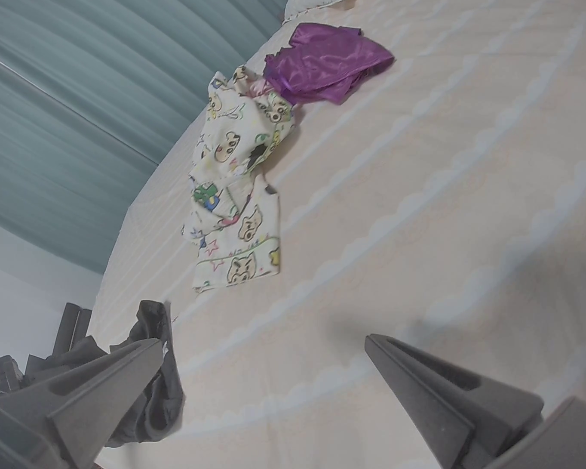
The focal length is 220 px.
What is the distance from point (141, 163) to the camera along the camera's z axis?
140.8 centimetres

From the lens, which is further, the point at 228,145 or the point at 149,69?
the point at 149,69

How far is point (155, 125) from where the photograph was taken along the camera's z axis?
127.4cm

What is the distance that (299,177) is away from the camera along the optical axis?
10.49 inches

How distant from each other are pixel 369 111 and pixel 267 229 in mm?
182

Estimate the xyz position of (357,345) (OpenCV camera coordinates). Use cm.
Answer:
(4.6, 7.6, 14.4)

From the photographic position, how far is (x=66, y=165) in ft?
3.761

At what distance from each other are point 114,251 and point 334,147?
125.1cm

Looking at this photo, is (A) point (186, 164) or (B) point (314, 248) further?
(A) point (186, 164)

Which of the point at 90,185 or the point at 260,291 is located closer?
the point at 260,291

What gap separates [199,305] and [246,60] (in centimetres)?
155.0

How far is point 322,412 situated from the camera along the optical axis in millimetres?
132

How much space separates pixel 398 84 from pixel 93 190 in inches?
83.18

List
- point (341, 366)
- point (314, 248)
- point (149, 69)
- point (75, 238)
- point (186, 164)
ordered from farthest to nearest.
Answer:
point (75, 238)
point (149, 69)
point (186, 164)
point (314, 248)
point (341, 366)

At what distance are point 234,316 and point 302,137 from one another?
248 mm

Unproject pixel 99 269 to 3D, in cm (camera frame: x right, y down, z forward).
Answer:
(-213.8, 41.1, 191.2)

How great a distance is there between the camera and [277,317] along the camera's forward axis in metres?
0.195

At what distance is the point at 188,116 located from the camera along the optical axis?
131.9 centimetres

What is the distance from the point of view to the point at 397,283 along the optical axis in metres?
0.148

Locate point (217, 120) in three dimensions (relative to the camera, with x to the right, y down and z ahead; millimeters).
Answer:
(-114, -179, 312)

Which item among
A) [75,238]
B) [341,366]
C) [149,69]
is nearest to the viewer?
[341,366]

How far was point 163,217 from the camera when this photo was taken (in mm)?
570

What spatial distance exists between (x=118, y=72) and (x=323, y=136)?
159.2 centimetres
